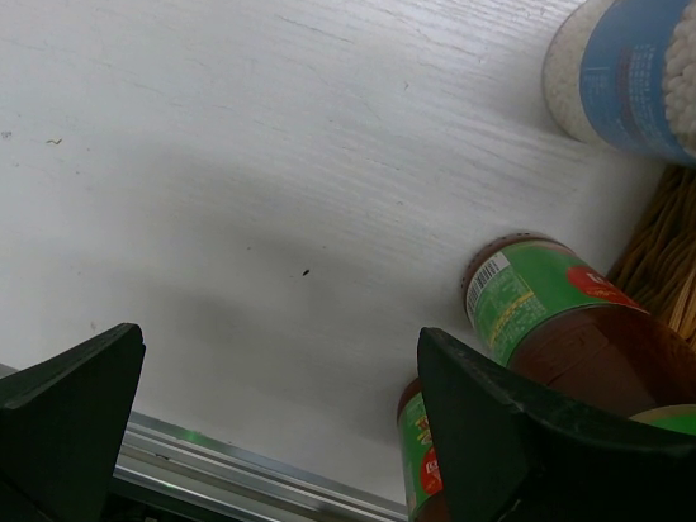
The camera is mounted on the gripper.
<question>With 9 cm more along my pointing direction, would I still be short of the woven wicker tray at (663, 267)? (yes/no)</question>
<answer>No</answer>
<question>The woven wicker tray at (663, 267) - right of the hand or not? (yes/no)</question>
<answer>Yes</answer>
